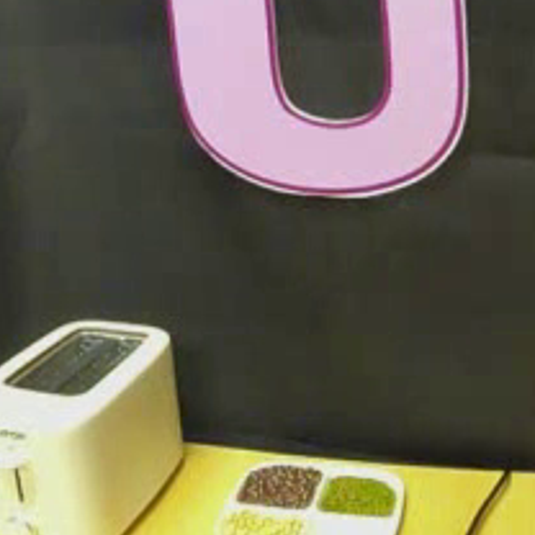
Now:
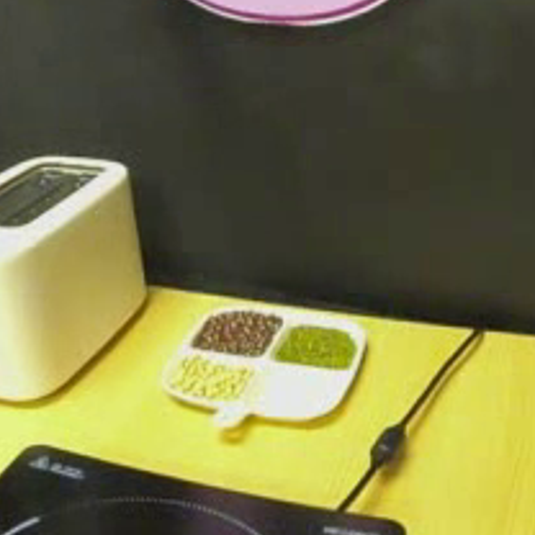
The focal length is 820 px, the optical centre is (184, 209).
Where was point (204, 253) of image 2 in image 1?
[239, 410]
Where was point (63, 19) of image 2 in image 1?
[105, 181]
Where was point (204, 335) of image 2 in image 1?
[248, 490]
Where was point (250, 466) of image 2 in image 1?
out of view
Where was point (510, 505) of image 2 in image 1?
out of view
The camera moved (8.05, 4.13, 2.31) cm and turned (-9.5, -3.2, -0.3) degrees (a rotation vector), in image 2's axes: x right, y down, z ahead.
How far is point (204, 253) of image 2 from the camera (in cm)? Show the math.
In image 1: (239, 410)
Lens distortion: too large to triangulate
Depth by eye ≈ 77.8 cm
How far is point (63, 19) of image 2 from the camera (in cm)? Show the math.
In image 1: (105, 181)
Lens distortion: too large to triangulate
Depth by eye ≈ 72.8 cm
